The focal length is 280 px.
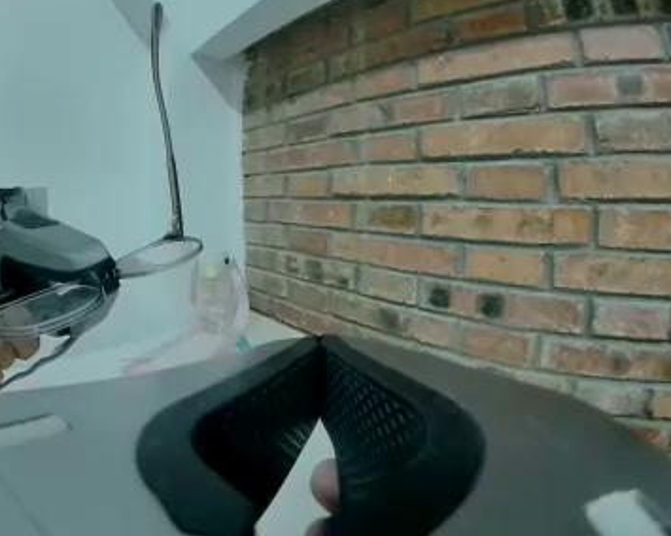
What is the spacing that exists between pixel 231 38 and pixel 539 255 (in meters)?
0.73

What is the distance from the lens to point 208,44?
49.1cm

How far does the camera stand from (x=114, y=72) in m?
0.47

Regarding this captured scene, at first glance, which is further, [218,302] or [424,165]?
[218,302]

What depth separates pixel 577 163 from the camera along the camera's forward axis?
286 millimetres

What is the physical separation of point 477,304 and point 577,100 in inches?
12.60

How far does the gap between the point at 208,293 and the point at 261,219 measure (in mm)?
219

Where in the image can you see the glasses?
(46, 302)

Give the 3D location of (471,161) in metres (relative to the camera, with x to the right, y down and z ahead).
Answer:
(0.201, -0.148, 0.370)

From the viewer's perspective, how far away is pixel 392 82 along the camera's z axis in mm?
408

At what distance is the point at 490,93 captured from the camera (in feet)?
1.07

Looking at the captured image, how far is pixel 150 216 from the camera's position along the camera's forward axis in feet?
2.01

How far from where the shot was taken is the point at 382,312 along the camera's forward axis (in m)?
0.52

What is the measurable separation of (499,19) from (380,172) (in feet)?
1.03

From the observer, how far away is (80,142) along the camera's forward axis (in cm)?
47.2

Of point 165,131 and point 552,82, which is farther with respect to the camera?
point 165,131

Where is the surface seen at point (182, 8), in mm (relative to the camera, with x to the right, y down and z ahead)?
(-390, -619, 460)
